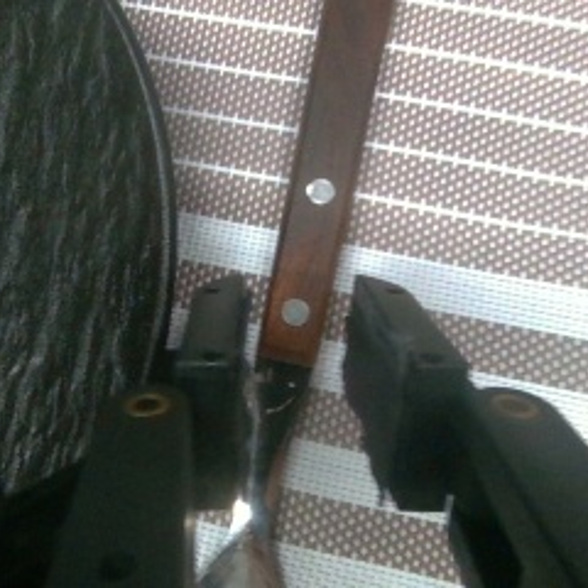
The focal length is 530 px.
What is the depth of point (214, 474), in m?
0.07
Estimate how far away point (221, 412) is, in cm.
7.5
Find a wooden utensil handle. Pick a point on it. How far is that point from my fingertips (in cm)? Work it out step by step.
Where the fingertips would meet: at (286, 324), depth ≈ 11.2 cm
Wooden utensil handle: at (329, 109), depth ≈ 11.9 cm
Ahead = object depth - fingertip depth = 11.9 - 11.2 = 0.7 cm
Right of the fingertips ≈ 1.0 cm
Down from the fingertips ≈ -4.8 cm
Distance = sqrt(ahead^2 + right^2 + down^2) = sqrt(0.7^2 + 1.0^2 + (-4.8)^2) = 5.0 cm
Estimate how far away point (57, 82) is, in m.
0.11
